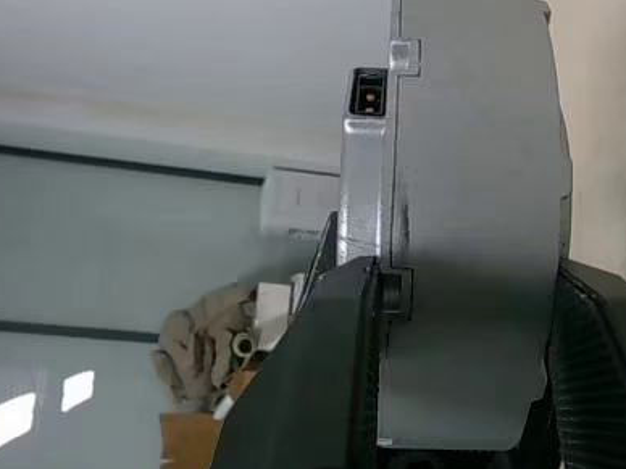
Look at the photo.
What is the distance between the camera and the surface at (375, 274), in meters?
around 0.087 metres
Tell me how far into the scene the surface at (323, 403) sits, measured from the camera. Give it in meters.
around 0.065 metres
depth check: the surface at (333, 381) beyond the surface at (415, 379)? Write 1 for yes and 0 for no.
0
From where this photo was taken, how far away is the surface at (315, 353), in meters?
around 0.071 metres
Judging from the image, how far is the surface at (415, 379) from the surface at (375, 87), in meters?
around 0.048 metres
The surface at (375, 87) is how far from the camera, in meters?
around 0.106 metres
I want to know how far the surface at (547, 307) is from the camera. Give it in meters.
around 0.089 metres
